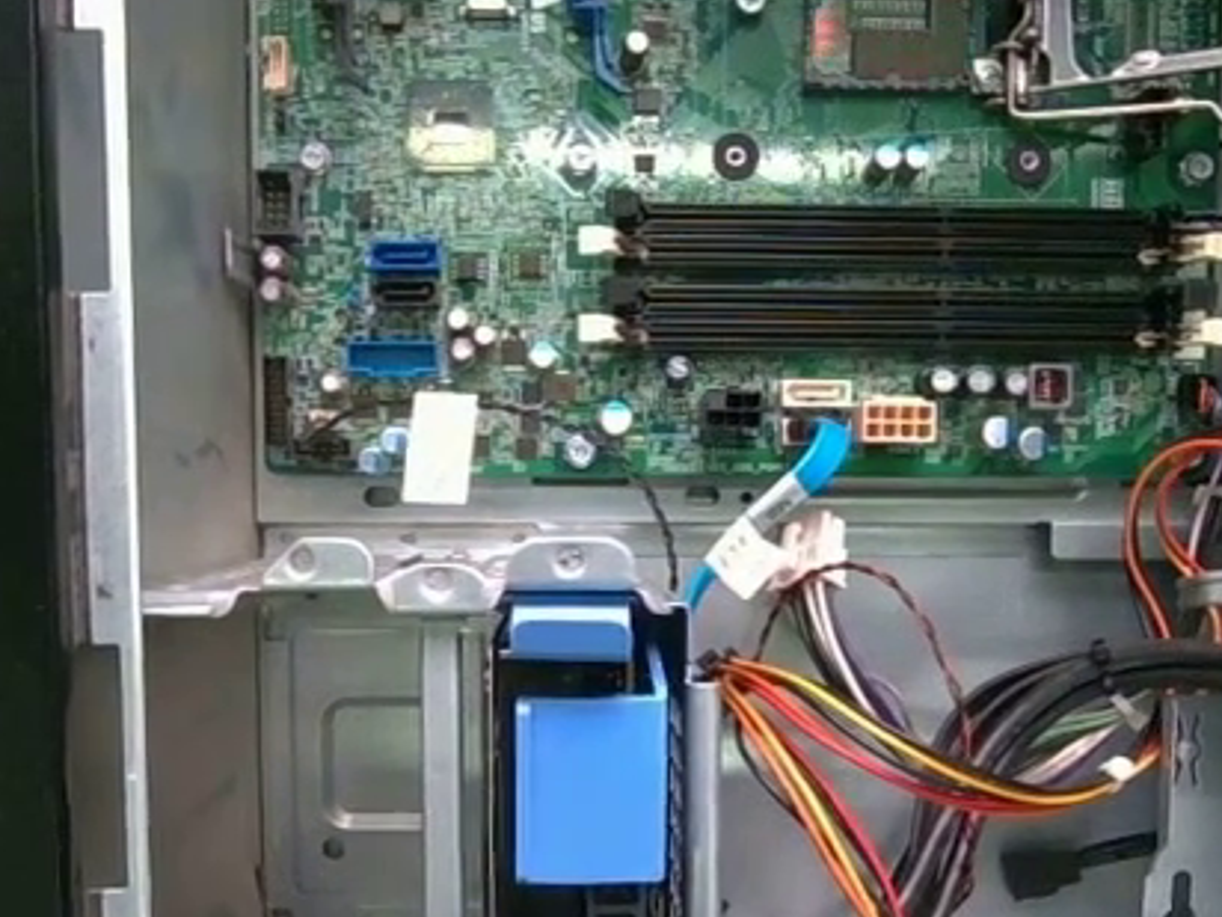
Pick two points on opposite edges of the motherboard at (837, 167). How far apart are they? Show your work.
Actual span: about 24.0 cm
Edges: (256, 167), (1214, 167)
Span in the image = 1214 - 256 = 958 px
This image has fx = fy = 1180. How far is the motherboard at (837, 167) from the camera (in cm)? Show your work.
Depth = focal length * actual span / span in the image = 1180 * 24.0 / 958 = 29.6 cm
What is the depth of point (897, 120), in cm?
29.3
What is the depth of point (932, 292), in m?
0.291
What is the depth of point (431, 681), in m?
0.164
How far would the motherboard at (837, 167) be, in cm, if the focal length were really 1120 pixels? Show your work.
Depth = focal length * actual span / span in the image = 1120 * 24.0 / 958 = 28.1 cm
